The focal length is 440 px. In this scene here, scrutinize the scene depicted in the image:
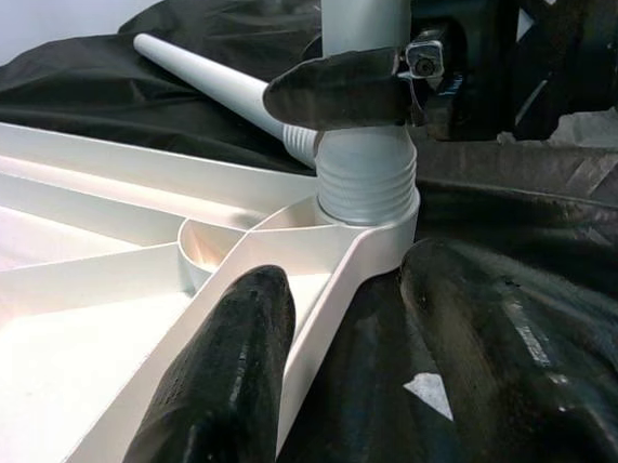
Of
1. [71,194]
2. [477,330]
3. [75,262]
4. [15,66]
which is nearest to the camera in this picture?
[477,330]

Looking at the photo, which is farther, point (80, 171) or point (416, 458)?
point (80, 171)

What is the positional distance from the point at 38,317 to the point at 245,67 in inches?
10.98

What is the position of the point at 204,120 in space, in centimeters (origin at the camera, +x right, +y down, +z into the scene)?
(-8.4, -8.9, 34.3)

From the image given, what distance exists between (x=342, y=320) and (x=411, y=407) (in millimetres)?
47

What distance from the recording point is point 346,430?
15.9 centimetres

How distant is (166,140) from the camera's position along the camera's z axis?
322 mm

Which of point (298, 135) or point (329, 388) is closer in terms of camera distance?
point (329, 388)

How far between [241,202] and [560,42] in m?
0.182

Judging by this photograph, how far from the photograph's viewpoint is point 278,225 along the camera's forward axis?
213 mm

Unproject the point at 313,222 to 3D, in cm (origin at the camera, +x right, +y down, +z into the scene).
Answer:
(0.2, -0.5, 22.3)

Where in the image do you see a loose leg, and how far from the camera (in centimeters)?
[213,81], 35.0 centimeters

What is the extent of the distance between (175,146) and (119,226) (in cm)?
9.5

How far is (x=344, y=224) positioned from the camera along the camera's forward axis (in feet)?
0.656

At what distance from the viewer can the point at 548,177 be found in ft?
0.801

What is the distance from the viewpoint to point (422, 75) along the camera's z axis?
13.7 cm

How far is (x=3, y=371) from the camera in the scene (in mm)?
188

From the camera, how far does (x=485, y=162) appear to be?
26.2cm
